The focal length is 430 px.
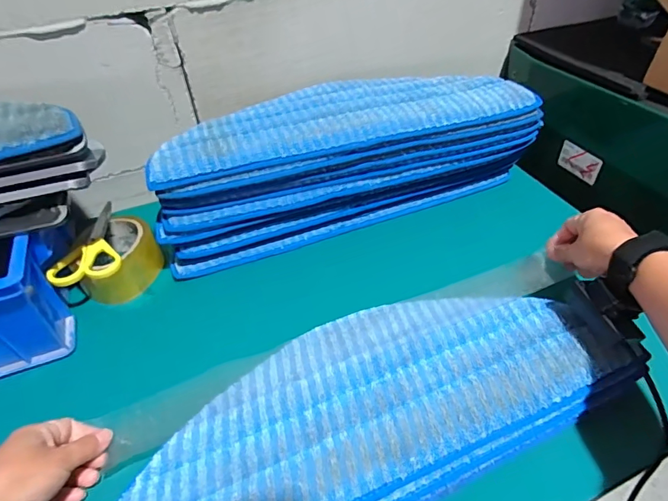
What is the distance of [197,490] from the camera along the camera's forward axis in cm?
34.1

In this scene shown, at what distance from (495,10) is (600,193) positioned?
0.358m

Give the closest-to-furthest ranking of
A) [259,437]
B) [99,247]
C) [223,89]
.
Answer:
[259,437], [99,247], [223,89]

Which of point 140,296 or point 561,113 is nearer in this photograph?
point 140,296

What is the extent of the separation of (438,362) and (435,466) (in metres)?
0.092

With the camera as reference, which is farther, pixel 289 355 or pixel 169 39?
pixel 169 39

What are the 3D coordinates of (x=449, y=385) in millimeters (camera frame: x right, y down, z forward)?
(105, 123, 392)

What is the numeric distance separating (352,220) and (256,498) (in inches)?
14.73

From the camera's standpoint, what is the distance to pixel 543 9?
0.754 metres

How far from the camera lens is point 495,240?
0.737 m

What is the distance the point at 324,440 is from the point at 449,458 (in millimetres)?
104

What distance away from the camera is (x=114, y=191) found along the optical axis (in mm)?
648

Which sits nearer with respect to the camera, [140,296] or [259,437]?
[259,437]

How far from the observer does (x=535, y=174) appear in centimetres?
82.0

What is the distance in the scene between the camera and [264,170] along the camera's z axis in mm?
516

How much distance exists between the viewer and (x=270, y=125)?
54.2 cm

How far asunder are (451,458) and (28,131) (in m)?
0.487

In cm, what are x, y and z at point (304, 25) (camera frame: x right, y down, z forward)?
(-4.1, -31.8, 61.0)

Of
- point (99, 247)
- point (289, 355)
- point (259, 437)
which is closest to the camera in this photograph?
point (259, 437)

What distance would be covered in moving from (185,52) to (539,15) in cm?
60.9

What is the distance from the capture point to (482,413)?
37.2 cm

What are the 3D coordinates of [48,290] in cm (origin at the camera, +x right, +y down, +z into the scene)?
(-31.3, 4.4, 48.1)

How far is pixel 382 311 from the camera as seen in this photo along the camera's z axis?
46.0 cm
